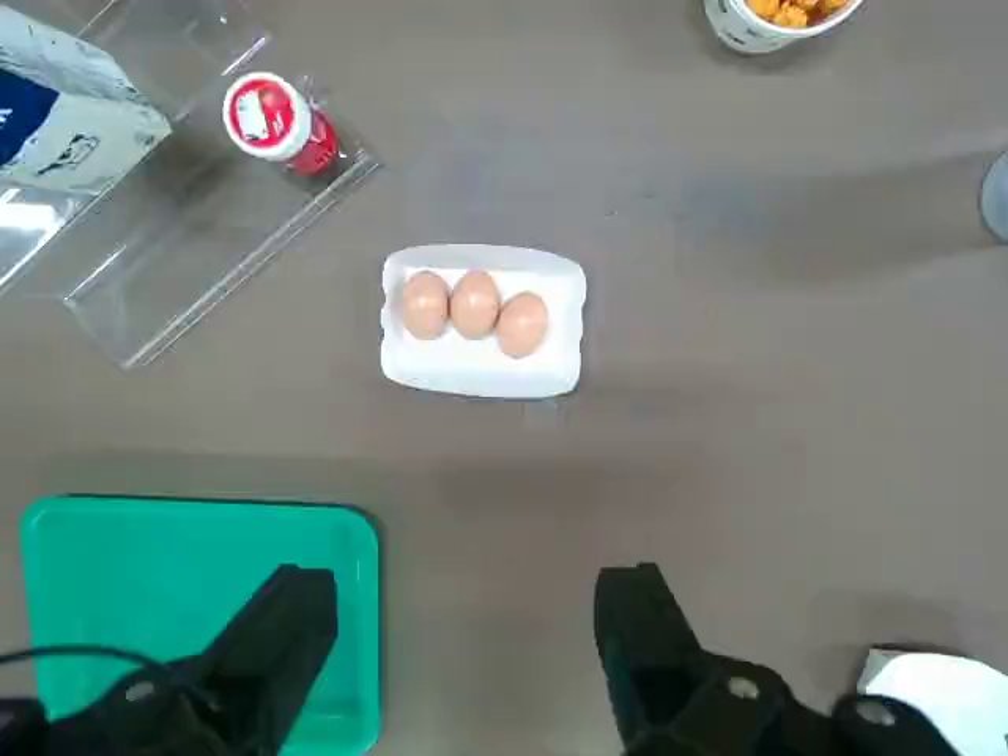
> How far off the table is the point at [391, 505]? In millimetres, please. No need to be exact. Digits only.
0
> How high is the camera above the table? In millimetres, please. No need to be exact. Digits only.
553
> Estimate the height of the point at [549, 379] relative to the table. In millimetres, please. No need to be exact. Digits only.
27
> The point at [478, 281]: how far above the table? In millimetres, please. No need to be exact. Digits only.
32
